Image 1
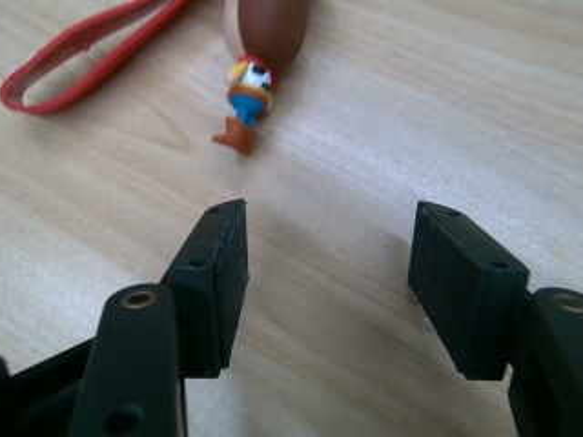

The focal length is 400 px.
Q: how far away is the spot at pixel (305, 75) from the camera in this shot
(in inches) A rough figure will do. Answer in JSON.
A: {"result_in": 5}
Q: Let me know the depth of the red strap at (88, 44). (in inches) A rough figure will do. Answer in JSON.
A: {"result_in": 5}
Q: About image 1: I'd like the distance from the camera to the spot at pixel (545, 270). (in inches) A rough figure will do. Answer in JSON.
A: {"result_in": 4}
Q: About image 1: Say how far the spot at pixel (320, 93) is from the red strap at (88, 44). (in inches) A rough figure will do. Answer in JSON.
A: {"result_in": 3}
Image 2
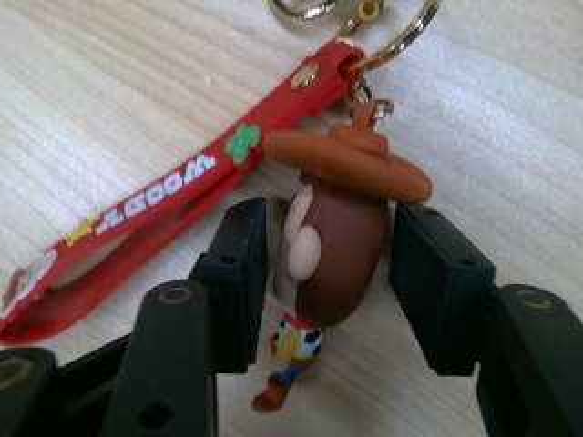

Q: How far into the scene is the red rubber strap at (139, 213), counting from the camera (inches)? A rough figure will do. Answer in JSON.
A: {"result_in": 4}
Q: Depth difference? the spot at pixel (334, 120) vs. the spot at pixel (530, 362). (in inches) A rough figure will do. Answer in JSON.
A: {"result_in": 2}
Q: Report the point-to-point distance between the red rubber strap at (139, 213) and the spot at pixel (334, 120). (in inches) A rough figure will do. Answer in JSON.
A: {"result_in": 2}
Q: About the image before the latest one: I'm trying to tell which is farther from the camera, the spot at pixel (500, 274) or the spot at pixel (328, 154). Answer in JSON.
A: {"result": "spot at pixel (328, 154)"}
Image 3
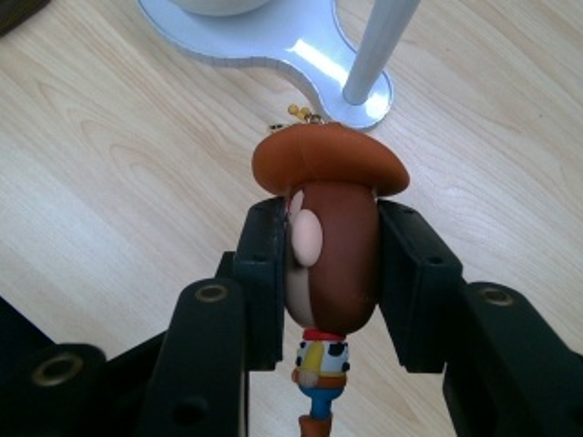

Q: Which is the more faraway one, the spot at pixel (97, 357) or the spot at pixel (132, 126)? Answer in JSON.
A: {"result": "spot at pixel (132, 126)"}
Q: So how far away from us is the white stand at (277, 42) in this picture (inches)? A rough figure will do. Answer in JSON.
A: {"result_in": 12}
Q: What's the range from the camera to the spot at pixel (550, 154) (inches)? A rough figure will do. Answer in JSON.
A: {"result_in": 13}
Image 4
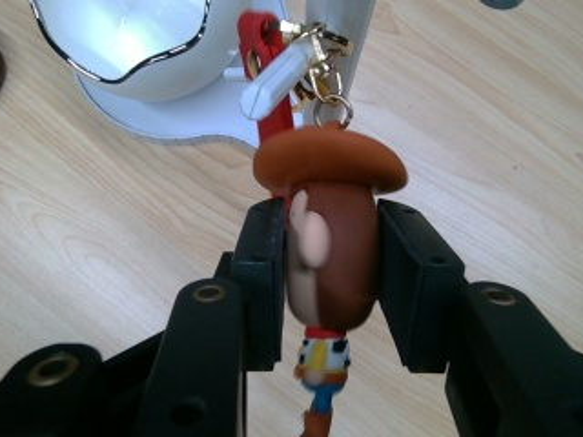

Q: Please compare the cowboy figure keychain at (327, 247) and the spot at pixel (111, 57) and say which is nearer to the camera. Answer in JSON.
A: {"result": "cowboy figure keychain at (327, 247)"}
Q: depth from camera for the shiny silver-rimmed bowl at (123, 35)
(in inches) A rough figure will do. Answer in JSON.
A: {"result_in": 11}
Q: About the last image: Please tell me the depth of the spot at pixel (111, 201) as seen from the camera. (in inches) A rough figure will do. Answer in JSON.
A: {"result_in": 12}
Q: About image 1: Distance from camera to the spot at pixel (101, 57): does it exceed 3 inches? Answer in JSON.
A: {"result": true}
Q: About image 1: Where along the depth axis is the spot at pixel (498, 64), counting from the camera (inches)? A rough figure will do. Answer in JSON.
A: {"result_in": 5}
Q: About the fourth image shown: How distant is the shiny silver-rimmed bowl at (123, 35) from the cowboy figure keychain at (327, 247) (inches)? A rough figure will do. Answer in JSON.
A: {"result_in": 11}
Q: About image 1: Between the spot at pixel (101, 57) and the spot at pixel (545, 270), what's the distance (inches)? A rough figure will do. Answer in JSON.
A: {"result_in": 6}
